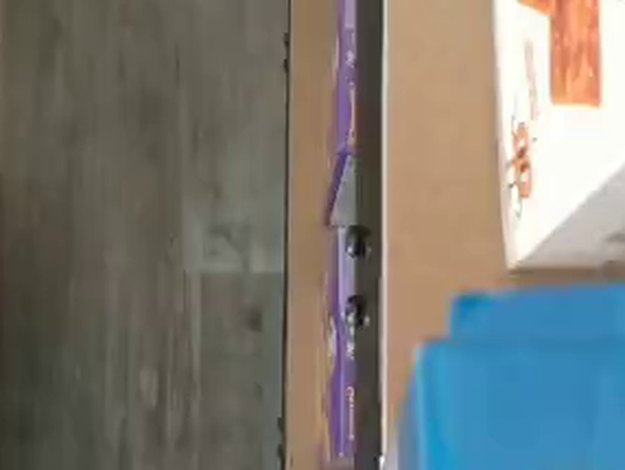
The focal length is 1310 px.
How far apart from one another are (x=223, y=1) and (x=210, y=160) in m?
0.137

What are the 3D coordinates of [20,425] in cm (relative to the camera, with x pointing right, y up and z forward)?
(-22.1, -14.5, 102.0)

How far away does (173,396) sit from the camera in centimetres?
103.3

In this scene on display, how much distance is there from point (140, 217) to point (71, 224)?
0.177ft

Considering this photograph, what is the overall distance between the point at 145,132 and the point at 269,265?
5.80 inches

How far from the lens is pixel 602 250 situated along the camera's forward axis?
30.0 centimetres

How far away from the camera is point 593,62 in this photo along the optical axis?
24.4 cm

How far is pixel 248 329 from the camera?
3.442 feet

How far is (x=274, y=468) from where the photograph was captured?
102.3 centimetres

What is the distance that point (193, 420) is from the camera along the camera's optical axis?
40.53 inches

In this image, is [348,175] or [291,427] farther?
[291,427]

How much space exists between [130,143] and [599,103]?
2.829 ft

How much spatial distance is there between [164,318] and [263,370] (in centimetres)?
8.7

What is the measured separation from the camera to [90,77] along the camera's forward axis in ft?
3.572

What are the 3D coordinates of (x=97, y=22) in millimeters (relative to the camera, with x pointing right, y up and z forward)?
(-173, 171, 1100)

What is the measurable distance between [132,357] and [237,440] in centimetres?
10.4

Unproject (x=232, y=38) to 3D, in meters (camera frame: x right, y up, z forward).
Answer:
(-0.065, 0.162, 1.105)

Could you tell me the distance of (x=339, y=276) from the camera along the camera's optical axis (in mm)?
787

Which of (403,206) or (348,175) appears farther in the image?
(348,175)

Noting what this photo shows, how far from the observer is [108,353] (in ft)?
3.404

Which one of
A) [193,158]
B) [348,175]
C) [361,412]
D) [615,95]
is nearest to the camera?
[615,95]

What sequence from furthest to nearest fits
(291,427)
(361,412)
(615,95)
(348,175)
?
(291,427) > (348,175) > (361,412) > (615,95)
